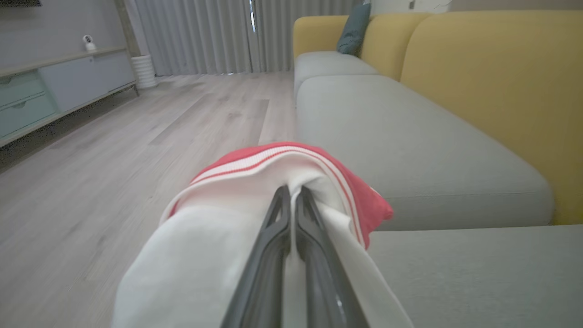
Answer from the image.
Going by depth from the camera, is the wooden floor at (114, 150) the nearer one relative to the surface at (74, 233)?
Nope
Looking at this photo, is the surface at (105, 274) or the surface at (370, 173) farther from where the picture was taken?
The surface at (105, 274)
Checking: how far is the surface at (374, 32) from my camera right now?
Approx. 168.4cm
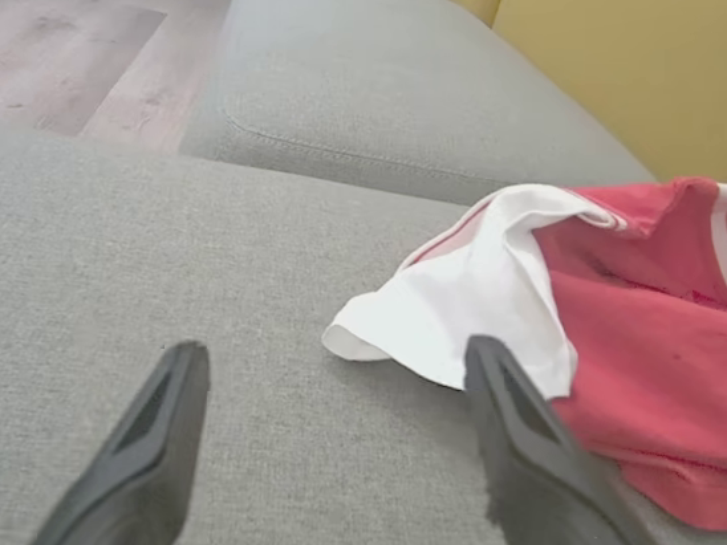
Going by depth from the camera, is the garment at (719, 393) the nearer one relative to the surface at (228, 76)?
Yep
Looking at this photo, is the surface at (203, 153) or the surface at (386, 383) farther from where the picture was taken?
The surface at (203, 153)
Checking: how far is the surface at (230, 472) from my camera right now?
Approx. 22.5cm
